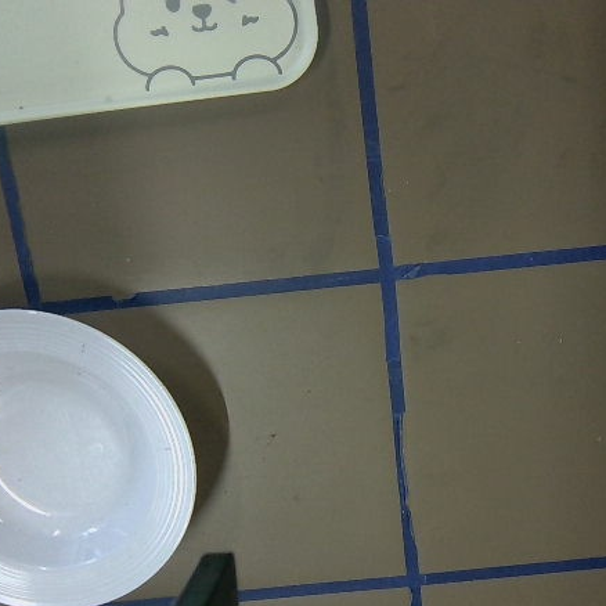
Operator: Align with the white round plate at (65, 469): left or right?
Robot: left
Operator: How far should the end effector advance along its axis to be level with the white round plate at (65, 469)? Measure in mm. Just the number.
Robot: 305
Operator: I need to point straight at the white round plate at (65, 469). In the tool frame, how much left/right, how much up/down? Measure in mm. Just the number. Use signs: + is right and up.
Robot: -245, -71
